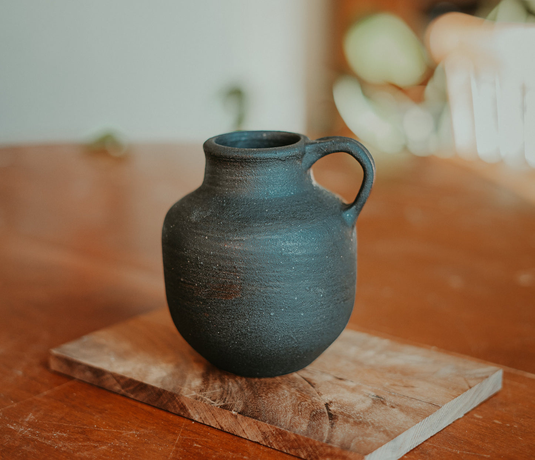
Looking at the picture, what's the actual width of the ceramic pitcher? 13.6cm
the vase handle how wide 5.3cm
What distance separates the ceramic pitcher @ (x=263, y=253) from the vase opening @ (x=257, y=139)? 11.2cm
